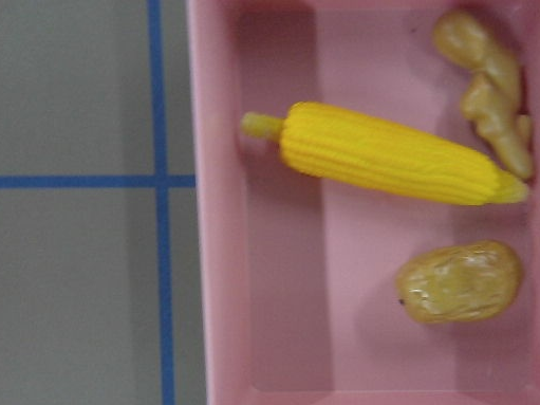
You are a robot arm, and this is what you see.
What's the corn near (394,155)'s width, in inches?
~1.9 in
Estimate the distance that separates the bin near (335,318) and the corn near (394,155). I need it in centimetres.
~13.5 cm
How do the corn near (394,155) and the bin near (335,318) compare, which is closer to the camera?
the corn
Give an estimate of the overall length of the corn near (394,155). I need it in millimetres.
~214 mm
